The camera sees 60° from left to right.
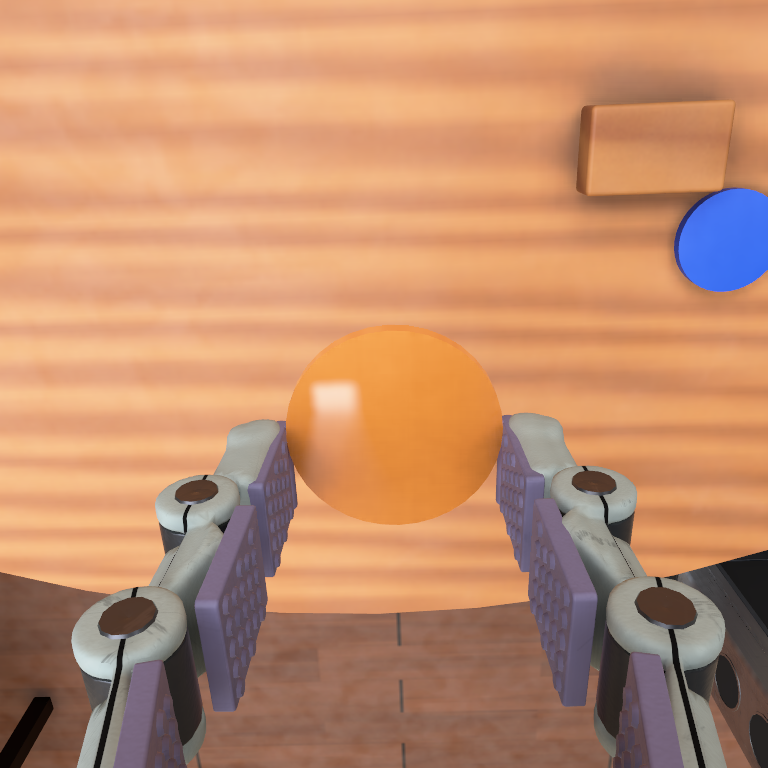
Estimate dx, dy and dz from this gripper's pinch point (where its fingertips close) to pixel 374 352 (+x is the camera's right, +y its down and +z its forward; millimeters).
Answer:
(-4, -31, 2)

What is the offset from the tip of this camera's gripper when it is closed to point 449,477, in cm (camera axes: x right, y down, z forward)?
(1.3, -0.3, 1.3)

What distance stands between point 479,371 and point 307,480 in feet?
0.152

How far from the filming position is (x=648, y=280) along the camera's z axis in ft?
0.975

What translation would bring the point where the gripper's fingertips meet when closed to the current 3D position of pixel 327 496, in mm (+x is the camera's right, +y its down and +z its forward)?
(-15, 2, 16)

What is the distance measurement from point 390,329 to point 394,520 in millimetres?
47

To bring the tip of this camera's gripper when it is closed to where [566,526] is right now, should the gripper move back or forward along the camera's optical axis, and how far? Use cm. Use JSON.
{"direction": "back", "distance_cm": 2.9}

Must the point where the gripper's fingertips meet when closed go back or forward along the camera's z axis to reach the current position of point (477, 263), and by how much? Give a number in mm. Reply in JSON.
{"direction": "forward", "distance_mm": 157}

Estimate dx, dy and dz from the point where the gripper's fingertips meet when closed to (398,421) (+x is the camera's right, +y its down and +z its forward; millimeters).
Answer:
(1, -16, 8)

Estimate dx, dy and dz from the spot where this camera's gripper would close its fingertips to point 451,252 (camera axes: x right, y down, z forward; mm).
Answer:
(27, -83, 155)

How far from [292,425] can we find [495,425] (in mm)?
45

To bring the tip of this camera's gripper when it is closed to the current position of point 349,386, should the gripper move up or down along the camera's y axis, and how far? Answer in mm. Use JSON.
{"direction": "up", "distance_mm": 24}

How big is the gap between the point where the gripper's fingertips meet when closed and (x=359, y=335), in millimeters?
35

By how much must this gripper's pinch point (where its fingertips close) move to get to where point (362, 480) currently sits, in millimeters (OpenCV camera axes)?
(-7, -2, 14)

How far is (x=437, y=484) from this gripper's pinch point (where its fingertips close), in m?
0.017

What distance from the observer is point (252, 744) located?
1.436 metres

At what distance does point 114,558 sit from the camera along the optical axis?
356mm

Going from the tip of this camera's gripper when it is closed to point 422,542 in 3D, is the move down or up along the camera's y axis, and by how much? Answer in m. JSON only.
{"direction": "down", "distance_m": 0.059}

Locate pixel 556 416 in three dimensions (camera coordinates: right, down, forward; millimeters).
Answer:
(84, 16, 323)

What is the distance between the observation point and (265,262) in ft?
0.969
